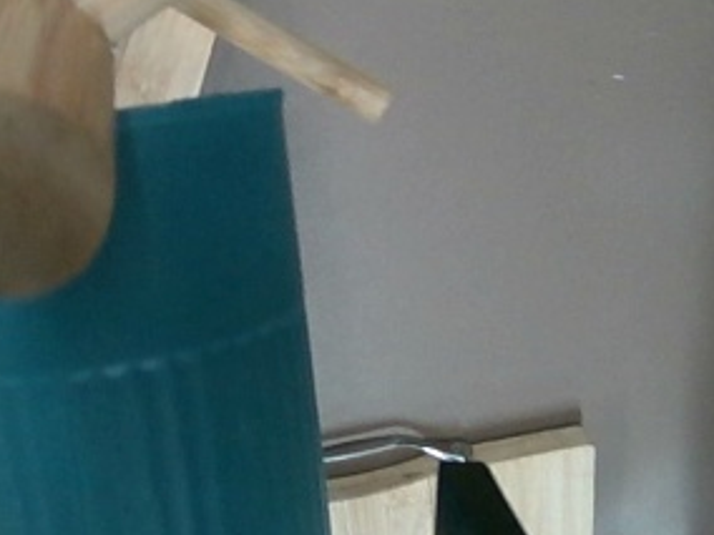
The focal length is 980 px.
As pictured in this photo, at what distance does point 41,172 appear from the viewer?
0.308 ft

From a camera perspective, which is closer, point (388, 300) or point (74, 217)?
point (74, 217)

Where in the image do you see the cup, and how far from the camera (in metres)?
(114, 393), 0.120 metres

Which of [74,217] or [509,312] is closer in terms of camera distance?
[74,217]

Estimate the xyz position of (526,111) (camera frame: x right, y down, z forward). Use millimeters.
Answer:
(73, -69, 436)

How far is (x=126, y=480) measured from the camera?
12.5cm

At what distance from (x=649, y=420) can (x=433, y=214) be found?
0.177 meters

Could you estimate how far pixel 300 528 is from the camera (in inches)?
5.60

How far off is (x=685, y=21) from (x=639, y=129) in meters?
0.051

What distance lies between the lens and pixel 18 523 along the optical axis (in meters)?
0.128

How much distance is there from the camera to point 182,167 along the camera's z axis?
0.383 ft

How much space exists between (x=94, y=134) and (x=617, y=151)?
38.8cm

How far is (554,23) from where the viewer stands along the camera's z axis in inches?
16.46

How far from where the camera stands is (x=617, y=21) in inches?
16.70

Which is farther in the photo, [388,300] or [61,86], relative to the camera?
[388,300]

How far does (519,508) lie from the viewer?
0.531m

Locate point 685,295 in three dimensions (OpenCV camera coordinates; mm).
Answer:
(157, 12, 505)

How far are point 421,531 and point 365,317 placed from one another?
12.5 centimetres
